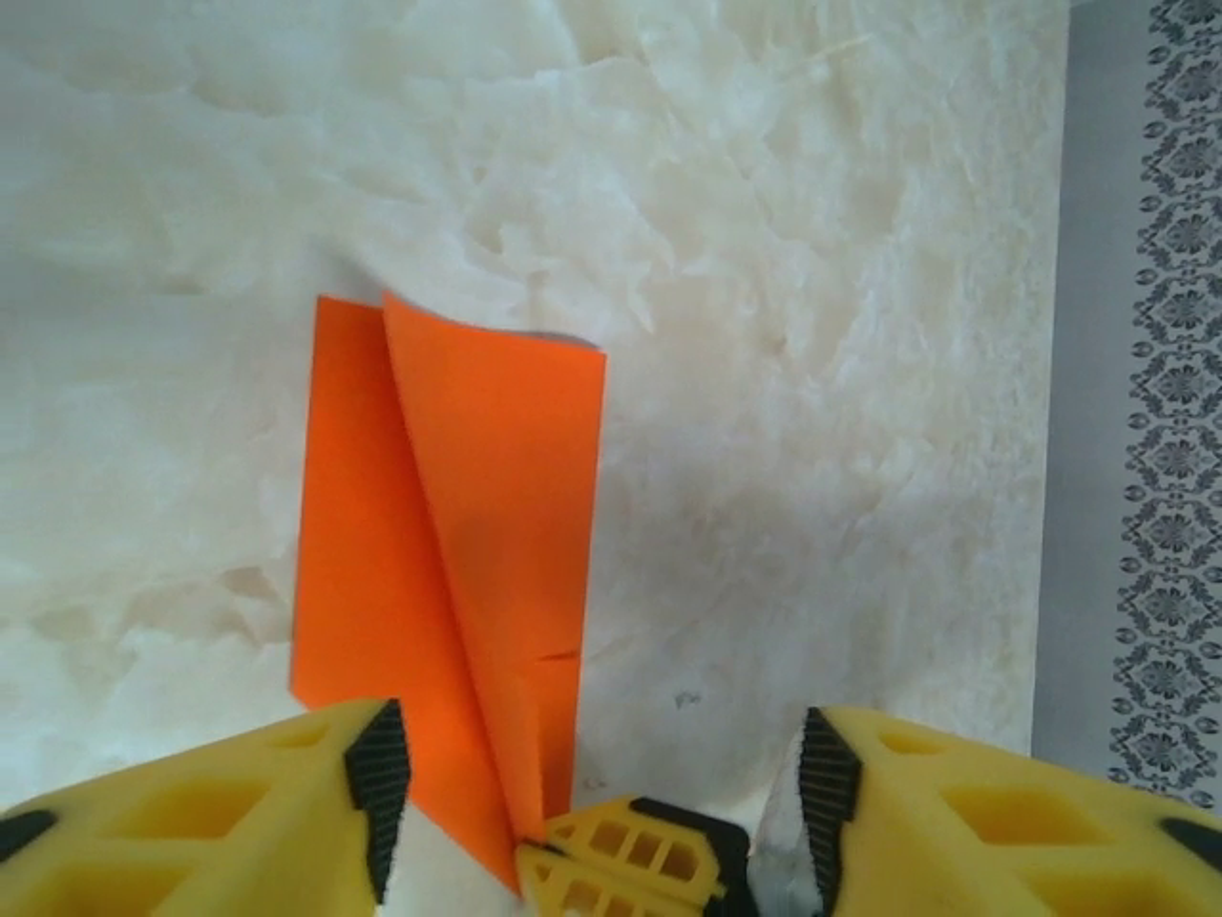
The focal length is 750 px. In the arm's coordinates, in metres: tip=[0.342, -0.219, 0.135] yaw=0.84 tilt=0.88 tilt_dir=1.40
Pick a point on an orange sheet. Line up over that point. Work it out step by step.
Orange sheet: at (451, 440)
Going straight down, the gripper lands at: (244, 595)
Error right in the picture ≈ 0.057 m
Error up in the picture ≈ 0.038 m
Picture right, in the arm's axes = (cos(yaw), sin(yaw)) = (cos(0.84), sin(0.84)) = (0.667, 0.745)
Picture up, in the arm's axes = (-sin(yaw), cos(yaw)) = (-0.745, 0.667)
Move = error right × picture right + error up × picture up = 0.057 × (0.667, 0.745) + 0.038 × (-0.745, 0.667) = (0.010, 0.068) m
New position = tip + move = (0.342, -0.219) + (0.010, 0.068) = (0.352, -0.151) m
Distance to move = √(0.010² + 0.068²) = 0.069 m
Lined up already (within 0.02 m)? 0.069 ≥ 0.02, so no
